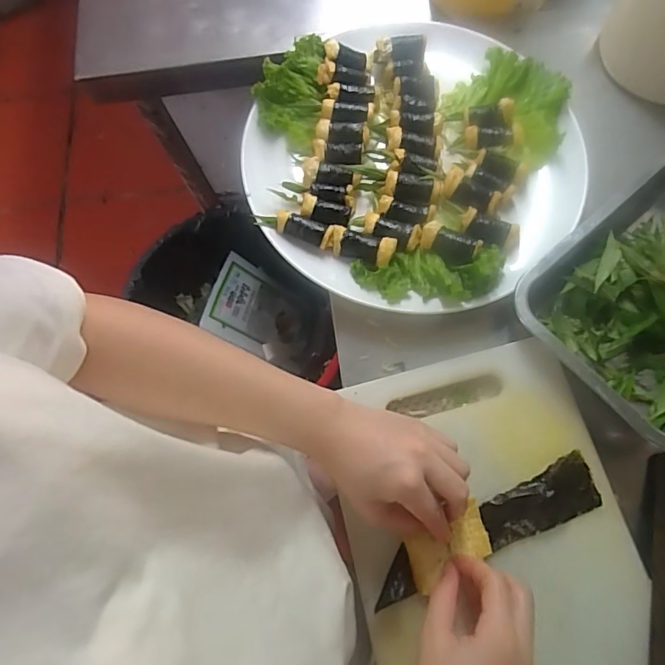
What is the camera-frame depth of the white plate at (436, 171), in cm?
51.5
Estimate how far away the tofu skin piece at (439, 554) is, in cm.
38.2
